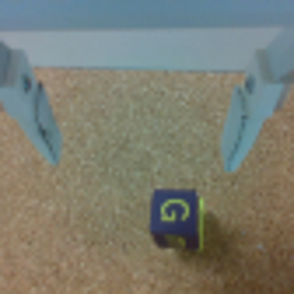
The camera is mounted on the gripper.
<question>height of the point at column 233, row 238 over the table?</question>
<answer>about 0.0 in</answer>
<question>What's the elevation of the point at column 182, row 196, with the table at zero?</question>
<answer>about 2.7 in</answer>
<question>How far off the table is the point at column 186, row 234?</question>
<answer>about 2.6 in</answer>
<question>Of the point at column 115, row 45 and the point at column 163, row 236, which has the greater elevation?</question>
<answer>the point at column 163, row 236</answer>
